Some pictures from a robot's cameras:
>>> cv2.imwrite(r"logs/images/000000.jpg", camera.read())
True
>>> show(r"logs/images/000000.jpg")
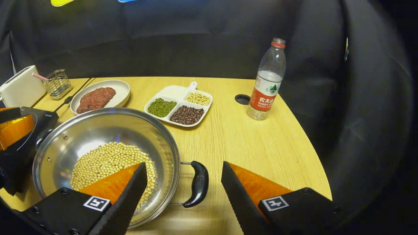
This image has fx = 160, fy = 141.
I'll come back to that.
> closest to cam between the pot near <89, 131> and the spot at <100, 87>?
pot near <89, 131>
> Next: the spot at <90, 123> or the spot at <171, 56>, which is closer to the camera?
spot at <90, 123>
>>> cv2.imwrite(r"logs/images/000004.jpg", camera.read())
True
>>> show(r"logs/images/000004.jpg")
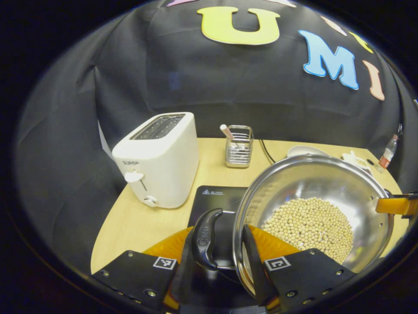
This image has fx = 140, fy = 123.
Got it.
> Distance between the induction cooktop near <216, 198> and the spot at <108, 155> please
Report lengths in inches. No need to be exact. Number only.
25
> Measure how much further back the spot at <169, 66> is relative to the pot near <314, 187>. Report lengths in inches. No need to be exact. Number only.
8
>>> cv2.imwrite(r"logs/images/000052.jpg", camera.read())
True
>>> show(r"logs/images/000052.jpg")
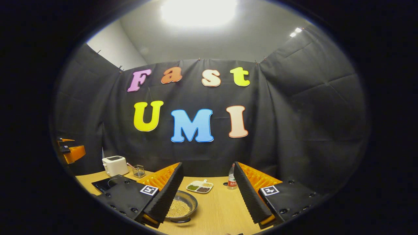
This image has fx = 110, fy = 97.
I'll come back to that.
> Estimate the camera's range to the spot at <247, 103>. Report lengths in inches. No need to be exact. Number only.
35
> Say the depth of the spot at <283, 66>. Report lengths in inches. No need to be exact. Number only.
23
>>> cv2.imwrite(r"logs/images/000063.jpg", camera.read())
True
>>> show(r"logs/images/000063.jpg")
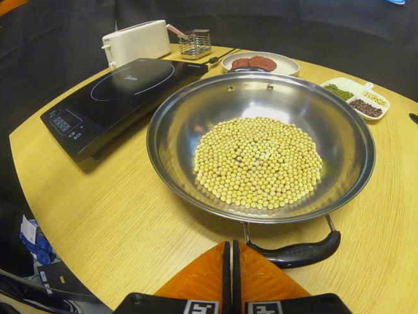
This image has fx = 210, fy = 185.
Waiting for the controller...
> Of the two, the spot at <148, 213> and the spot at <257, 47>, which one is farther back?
spot at <257, 47>
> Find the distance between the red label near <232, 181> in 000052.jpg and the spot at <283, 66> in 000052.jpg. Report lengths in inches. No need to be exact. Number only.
41
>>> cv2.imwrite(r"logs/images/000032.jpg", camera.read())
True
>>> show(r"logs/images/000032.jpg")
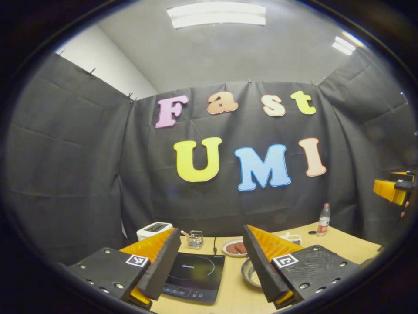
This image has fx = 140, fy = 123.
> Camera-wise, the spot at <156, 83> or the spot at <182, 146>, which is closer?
spot at <182, 146>
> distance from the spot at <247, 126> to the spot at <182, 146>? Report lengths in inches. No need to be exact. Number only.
21
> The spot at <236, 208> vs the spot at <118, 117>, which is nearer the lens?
spot at <236, 208>
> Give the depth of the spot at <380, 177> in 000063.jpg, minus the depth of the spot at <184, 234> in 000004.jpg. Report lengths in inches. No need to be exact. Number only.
4
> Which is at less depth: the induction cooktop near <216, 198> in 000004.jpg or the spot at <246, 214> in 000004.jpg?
spot at <246, 214> in 000004.jpg
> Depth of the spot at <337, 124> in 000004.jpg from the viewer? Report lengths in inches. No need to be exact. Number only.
18
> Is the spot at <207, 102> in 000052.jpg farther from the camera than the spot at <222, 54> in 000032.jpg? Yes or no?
No
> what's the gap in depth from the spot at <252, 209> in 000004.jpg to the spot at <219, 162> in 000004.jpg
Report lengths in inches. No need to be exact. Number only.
11
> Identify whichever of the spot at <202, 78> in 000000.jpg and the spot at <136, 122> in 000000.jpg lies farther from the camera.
spot at <202, 78> in 000000.jpg
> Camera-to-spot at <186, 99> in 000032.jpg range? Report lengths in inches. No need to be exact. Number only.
48
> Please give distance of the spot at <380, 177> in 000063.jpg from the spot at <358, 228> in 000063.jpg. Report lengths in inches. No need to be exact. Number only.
4
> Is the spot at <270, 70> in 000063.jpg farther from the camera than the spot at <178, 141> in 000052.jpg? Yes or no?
No
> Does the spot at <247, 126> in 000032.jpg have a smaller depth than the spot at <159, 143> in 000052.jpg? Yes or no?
No
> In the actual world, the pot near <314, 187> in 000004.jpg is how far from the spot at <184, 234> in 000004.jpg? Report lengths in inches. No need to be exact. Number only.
10
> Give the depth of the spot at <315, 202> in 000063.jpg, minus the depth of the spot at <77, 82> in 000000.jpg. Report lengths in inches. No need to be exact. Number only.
-11
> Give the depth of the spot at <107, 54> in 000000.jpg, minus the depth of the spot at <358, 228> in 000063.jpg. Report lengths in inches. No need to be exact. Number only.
12
